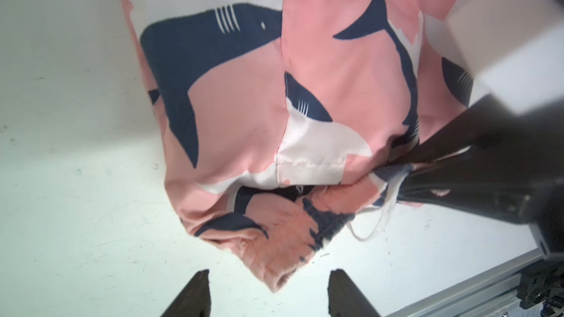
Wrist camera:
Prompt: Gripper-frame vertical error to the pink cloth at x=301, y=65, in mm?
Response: up: 74 millimetres

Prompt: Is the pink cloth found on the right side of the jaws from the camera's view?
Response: yes

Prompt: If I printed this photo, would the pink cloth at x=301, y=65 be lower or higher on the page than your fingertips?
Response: higher

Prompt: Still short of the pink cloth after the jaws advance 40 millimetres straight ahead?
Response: yes

